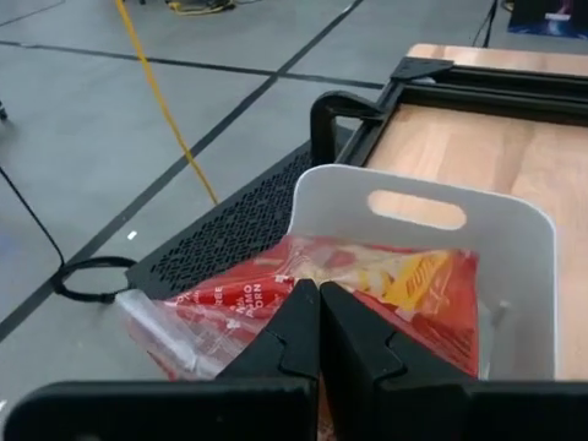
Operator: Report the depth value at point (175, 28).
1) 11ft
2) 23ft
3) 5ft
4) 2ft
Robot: 1
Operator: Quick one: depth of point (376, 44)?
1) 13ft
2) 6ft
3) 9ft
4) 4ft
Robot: 3
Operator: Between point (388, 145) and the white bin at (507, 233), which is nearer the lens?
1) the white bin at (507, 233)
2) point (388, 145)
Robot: 1
